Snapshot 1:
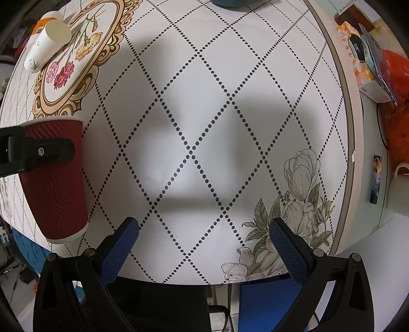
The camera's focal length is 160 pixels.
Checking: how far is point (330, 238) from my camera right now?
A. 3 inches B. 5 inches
B
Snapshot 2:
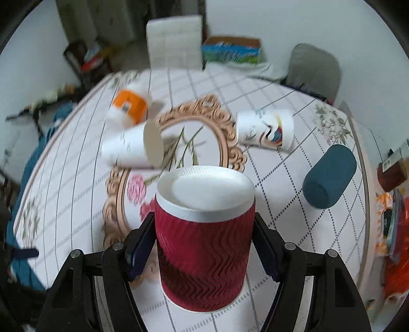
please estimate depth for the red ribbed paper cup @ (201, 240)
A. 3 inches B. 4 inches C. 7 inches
A
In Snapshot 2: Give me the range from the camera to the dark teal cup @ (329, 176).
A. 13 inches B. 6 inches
B
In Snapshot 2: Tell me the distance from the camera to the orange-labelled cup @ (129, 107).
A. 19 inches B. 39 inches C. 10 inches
C
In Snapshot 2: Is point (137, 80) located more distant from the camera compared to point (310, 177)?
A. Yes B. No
A
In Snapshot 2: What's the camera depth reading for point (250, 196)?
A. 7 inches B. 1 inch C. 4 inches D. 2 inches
C
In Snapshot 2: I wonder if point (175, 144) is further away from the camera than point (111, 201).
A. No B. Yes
B
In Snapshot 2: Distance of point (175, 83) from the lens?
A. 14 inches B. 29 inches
A
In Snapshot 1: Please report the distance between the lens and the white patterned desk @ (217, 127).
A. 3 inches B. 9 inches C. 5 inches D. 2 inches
C
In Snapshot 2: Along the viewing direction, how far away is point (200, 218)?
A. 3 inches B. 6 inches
A
